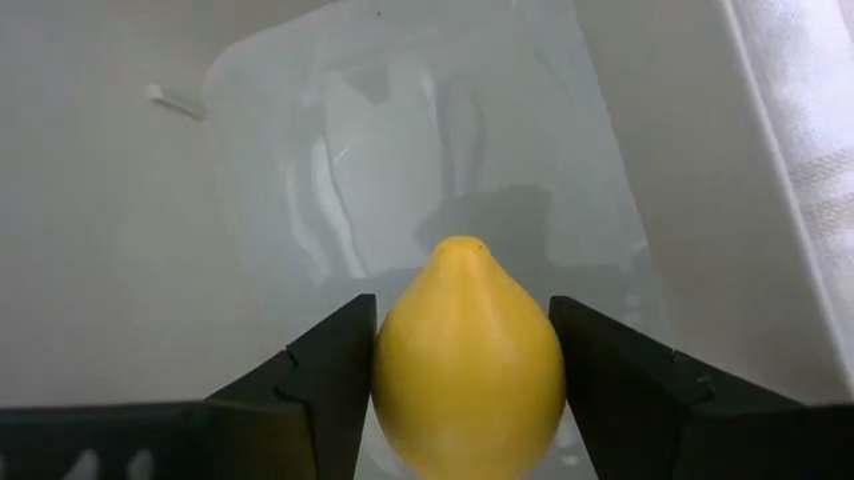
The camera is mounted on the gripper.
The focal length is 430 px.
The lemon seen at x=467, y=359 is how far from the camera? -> 3.2in.
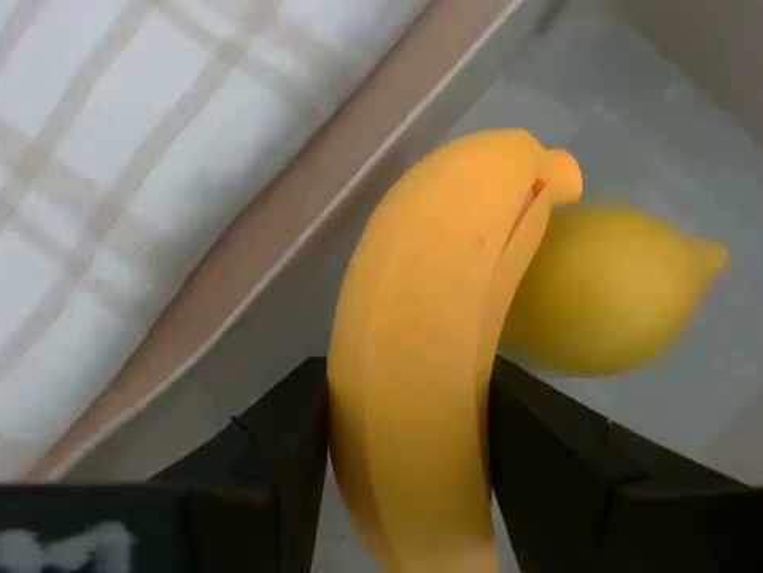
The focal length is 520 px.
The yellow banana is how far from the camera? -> 3.1in.
